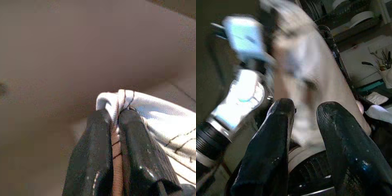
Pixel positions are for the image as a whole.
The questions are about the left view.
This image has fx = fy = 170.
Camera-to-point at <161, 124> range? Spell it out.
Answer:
four inches
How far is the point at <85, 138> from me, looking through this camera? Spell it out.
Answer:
three inches
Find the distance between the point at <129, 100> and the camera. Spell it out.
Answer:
four inches
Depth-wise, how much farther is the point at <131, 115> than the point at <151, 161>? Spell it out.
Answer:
one inch
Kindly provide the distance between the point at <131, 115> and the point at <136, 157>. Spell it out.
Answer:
one inch
